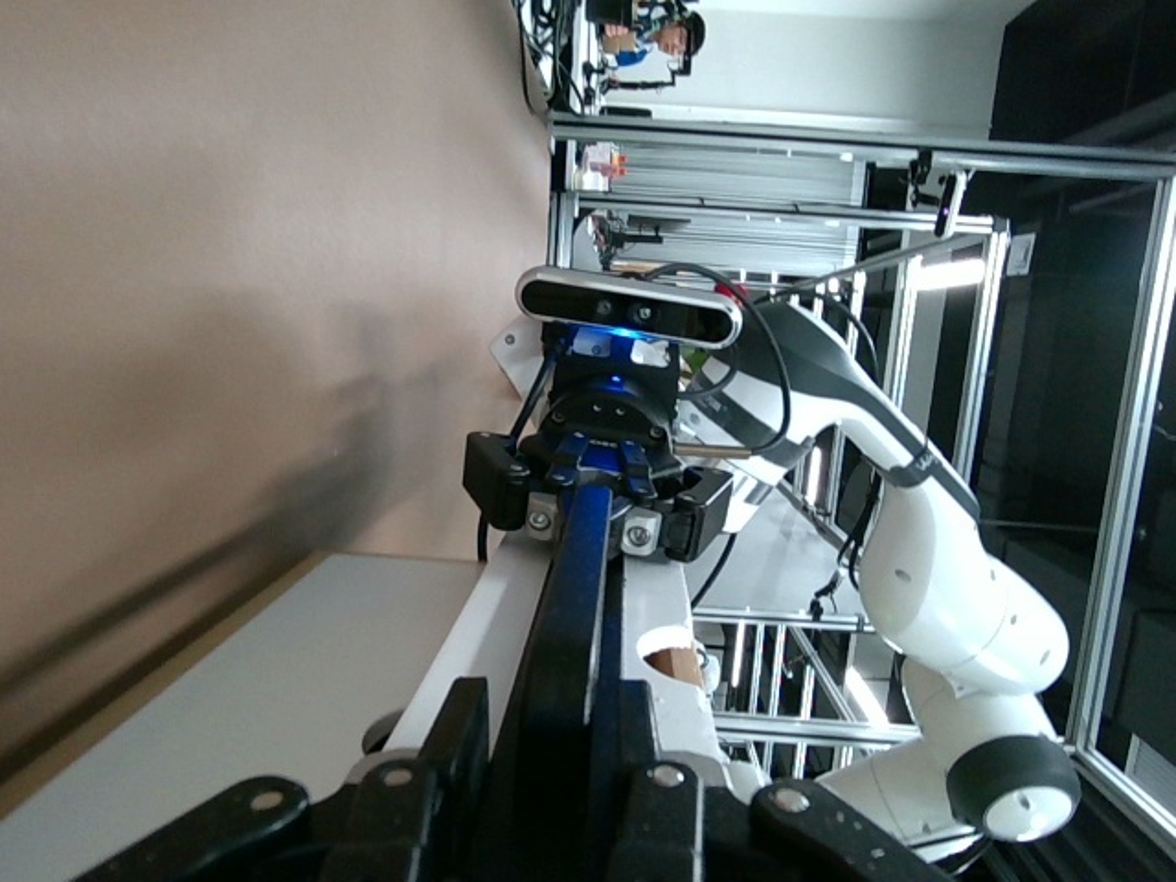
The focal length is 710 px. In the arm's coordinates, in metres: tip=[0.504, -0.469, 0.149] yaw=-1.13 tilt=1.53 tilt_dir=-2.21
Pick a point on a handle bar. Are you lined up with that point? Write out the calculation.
Handle bar: at (574, 588)
Going straight down, the gripper lands at: (549, 718)
Gap right in the image ≈ 0.029 m
Gap up in the image ≈ 0.010 m
Image right, in the arm's axes = (cos(yaw), sin(yaw)) = (cos(-1.13), sin(-1.13)) = (0.427, -0.904)
Image up, in the arm's axes = (-sin(yaw), cos(yaw)) = (0.904, 0.427)
Move = gap right × image right + gap up × image up = 0.029 × (0.427, -0.904) + 0.010 × (0.904, 0.427) = (0.021, -0.022) m
Goal = tip + move = (0.504, -0.469) + (0.021, -0.022) = (0.525, -0.491) m
Distance to move = √(0.021² + (-0.022)²) = 0.030 m
Lined up (within 0.02 m)? 0.030 ≥ 0.02, so no
